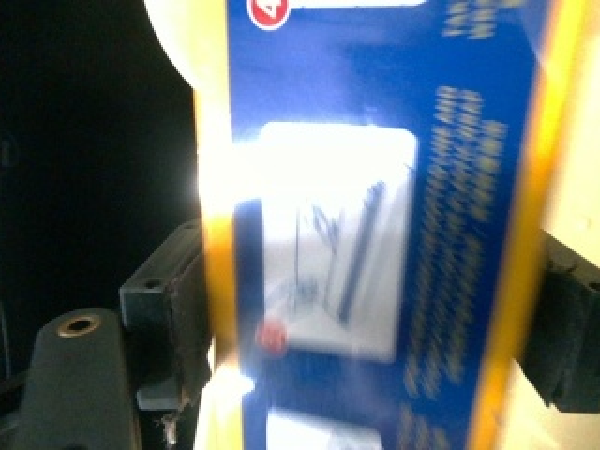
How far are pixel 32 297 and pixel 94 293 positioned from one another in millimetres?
105

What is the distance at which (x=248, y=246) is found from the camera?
0.249 ft

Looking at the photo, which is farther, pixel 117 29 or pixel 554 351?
pixel 117 29

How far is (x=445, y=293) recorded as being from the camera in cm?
7.0

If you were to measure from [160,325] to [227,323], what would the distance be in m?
0.014

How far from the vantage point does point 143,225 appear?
2.777 ft

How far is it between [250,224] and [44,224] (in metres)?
0.846

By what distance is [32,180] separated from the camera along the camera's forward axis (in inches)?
29.72

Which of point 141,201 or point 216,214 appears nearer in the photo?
point 216,214

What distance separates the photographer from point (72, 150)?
2.546ft

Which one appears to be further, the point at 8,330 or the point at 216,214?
the point at 8,330

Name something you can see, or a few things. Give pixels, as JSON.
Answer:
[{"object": "box", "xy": [366, 188]}]

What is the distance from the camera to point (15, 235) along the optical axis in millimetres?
756

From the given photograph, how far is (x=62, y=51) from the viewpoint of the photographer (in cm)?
73.9

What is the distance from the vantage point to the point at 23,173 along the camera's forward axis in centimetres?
74.4

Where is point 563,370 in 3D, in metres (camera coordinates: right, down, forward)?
(0.048, 0.026, 0.072)

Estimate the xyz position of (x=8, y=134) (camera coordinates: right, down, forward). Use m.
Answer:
(-0.508, -0.159, 0.720)
